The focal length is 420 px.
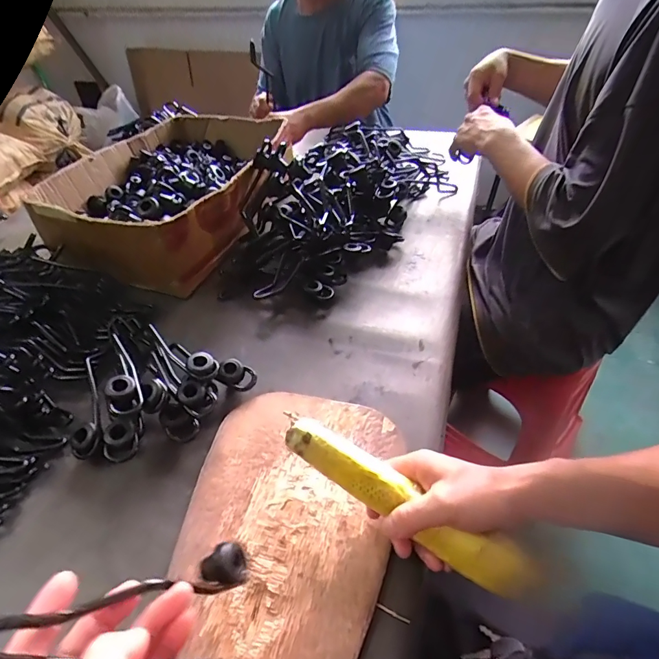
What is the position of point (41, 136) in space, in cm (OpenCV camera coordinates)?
(-122.7, -82.4, 178.9)

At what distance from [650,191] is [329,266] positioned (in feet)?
1.46

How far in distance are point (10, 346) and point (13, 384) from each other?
5.8cm

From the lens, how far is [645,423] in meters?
1.41

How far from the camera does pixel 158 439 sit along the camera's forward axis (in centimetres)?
47.5

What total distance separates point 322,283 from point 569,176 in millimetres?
377

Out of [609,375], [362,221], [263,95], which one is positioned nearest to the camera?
[362,221]

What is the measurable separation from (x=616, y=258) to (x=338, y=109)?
0.69 m

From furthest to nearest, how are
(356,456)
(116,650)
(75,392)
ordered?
(75,392) → (356,456) → (116,650)

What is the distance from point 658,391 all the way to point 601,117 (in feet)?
4.39

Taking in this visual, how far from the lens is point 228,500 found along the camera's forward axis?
0.42 m

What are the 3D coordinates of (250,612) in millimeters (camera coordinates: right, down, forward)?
(-67, 239, 355)

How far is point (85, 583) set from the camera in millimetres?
388

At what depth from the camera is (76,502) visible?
436 millimetres

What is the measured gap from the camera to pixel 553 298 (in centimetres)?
77.7

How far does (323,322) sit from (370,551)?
0.32m

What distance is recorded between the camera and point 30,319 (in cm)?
54.9

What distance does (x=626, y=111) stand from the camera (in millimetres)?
503

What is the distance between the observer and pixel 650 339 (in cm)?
156.4

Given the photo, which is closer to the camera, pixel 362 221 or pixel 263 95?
pixel 362 221

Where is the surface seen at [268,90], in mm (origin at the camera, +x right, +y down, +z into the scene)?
(-159, -619, 1089)

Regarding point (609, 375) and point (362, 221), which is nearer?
point (362, 221)

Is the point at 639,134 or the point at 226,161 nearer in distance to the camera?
the point at 639,134
